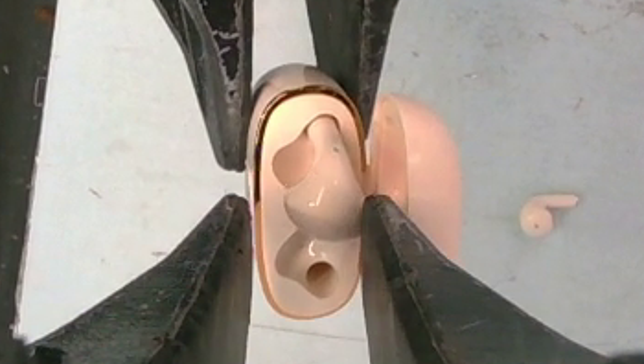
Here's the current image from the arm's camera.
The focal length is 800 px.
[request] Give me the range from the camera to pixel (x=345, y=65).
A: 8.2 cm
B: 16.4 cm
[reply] B
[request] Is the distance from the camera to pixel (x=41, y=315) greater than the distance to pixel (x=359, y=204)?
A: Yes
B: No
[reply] A
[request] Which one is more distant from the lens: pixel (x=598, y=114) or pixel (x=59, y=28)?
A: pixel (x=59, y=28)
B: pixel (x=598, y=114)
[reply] B
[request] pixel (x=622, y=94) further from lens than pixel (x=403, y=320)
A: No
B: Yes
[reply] B
